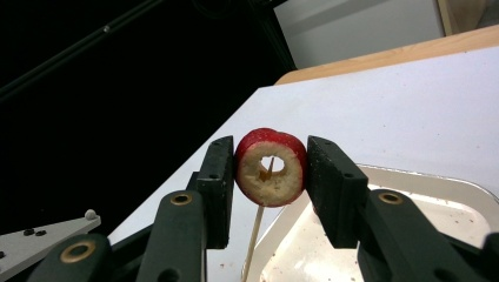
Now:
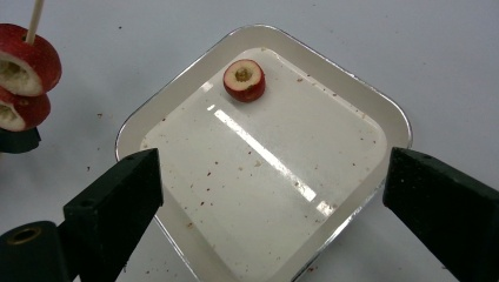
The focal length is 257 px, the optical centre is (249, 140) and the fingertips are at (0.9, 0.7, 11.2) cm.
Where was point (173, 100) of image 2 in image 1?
[277, 236]
